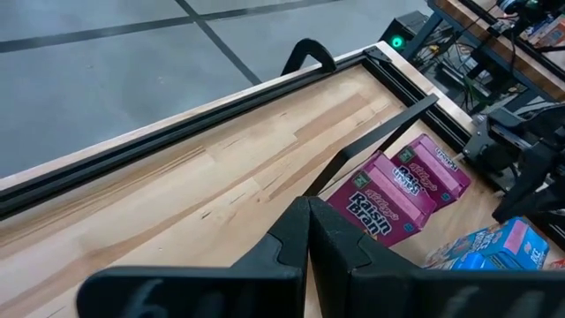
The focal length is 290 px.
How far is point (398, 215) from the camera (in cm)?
25.3
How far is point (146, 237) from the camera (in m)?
0.321
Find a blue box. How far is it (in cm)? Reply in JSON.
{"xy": [508, 243], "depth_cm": 25.8}
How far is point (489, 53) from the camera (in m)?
1.349
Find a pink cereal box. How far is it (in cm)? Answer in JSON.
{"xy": [369, 201], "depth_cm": 26.8}
